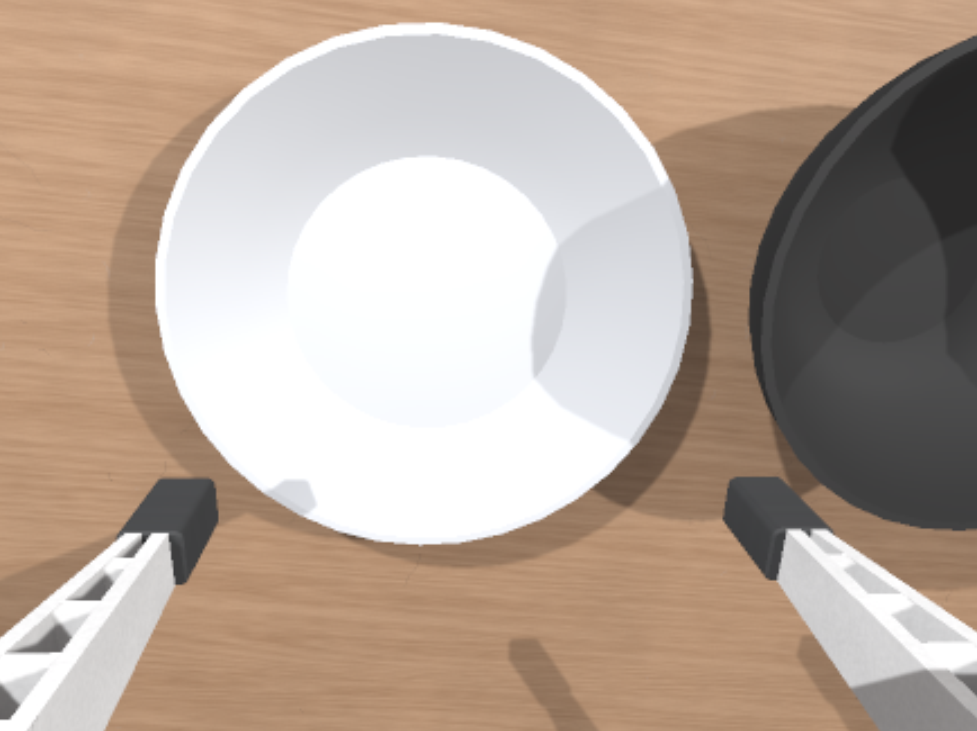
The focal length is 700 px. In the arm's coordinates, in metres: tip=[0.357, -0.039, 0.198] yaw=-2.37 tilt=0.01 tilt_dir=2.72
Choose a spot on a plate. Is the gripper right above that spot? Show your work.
Plate: pixel (424, 284)
Spot straight below the gripper: (452, 328)
Gap right in the image ≈ -0.010 m
Gap up in the image ≈ 0.017 m
Image right, in the arm's axes = (cos(yaw), sin(yaw)) = (cos(-2.37), sin(-2.37)) = (-0.717, -0.697)
Image up, in the arm's axes = (-sin(yaw), cos(yaw)) = (0.697, -0.717)
Move = gap right · image right + gap up · image up = -0.010 · (-0.717, -0.697) + 0.017 · (0.697, -0.717) = (0.019, -0.005) m
New position = tip + move = (0.357, -0.039) + (0.019, -0.005) = (0.376, -0.044) m
Length of the move = √(0.019² + (-0.005)²) = 0.01965 m
Lined up (within 0.02 m)? 0.01965 < 0.02, so yes
